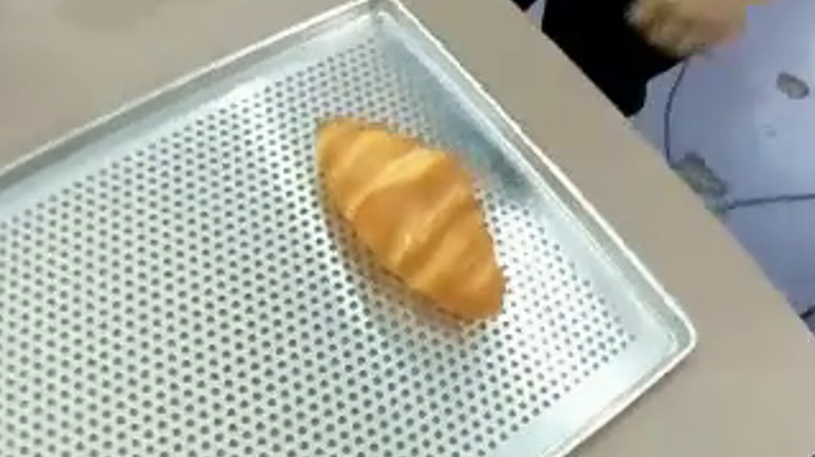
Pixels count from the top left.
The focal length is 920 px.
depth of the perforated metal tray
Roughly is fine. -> 46 centimeters
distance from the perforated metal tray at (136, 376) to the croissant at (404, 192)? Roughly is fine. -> 17 centimeters
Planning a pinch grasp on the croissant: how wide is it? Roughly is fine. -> 7 centimeters
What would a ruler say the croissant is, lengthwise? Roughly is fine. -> 14 centimeters
